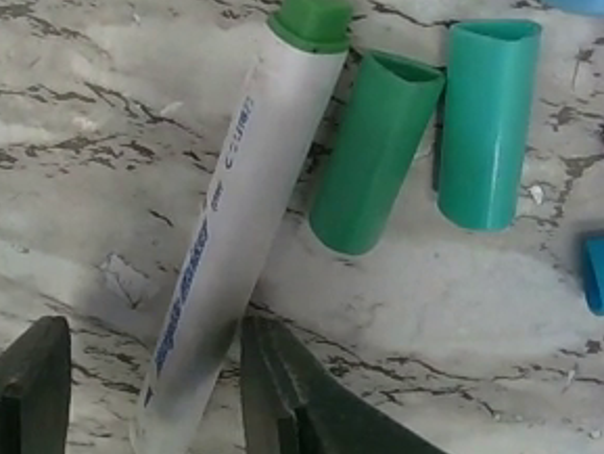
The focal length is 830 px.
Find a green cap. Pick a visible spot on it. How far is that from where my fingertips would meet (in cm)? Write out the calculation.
Where the fingertips would meet: at (156, 333), depth ≈ 14.9 cm
Green cap: at (396, 91), depth ≈ 11.9 cm
Forward = object depth - fingertip depth = 11.9 - 14.9 = -3.0 cm
Right of the fingertips ≈ 3.6 cm
Down from the fingertips ≈ -3.9 cm
Distance = √(forward² + right² + down²) = √((-3.0)² + 3.6² + (-3.9)²) = 6.1 cm
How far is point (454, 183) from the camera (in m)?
0.126
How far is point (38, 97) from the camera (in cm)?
13.9
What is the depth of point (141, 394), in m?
0.161
